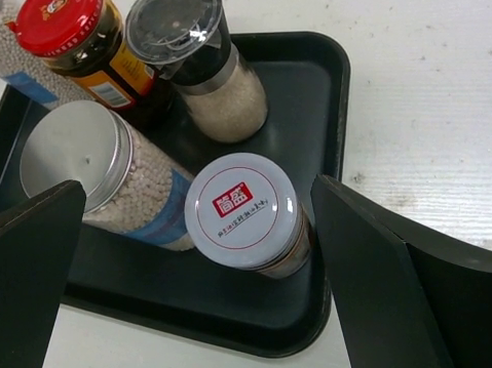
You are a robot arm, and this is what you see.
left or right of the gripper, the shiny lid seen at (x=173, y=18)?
Left.

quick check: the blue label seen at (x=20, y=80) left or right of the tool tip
Left.

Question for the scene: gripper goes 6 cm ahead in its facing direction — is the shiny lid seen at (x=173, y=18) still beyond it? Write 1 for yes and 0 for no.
1

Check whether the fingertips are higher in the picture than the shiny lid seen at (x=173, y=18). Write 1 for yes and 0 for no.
0.

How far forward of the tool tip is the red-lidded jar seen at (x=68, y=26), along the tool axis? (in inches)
5.4 in.

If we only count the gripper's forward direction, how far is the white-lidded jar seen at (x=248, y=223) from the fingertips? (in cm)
1.8 cm.

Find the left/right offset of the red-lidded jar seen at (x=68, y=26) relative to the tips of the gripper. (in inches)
Left: 3.3 in.

